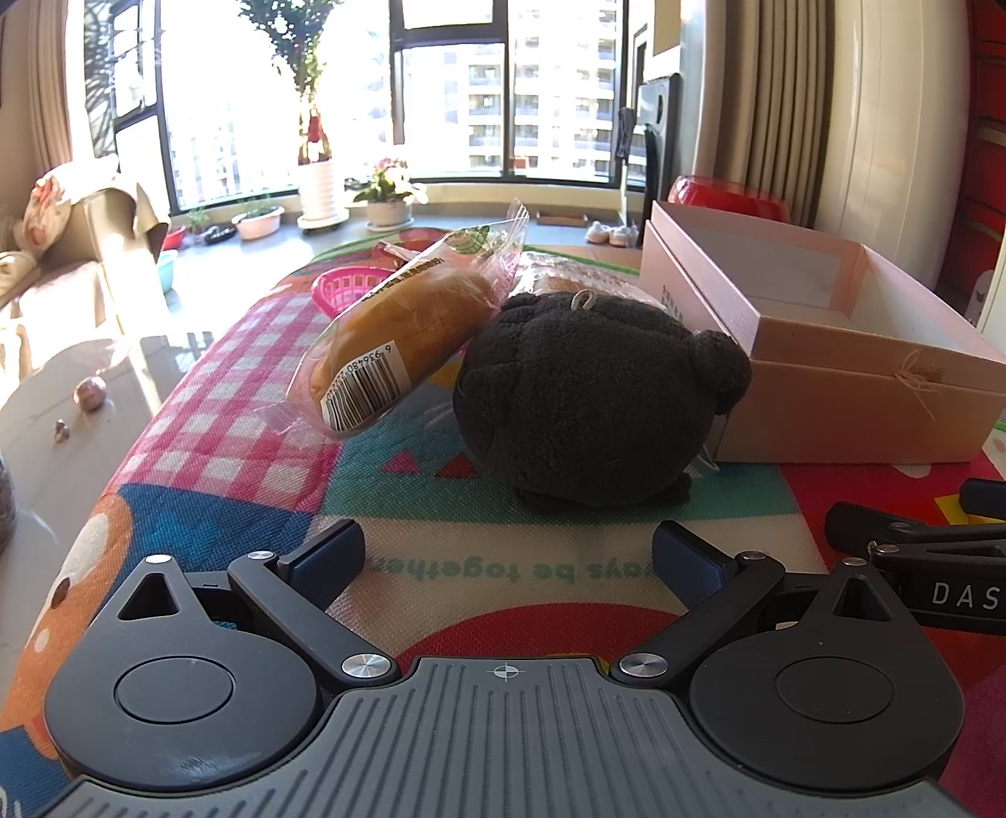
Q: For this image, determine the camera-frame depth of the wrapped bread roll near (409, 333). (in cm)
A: 14.1 centimetres
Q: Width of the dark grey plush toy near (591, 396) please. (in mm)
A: 79 millimetres
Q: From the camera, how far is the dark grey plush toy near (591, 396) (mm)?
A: 132 millimetres
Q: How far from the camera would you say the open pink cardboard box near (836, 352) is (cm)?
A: 14.6 centimetres
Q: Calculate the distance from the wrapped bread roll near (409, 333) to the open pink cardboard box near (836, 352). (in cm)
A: 15.3 centimetres
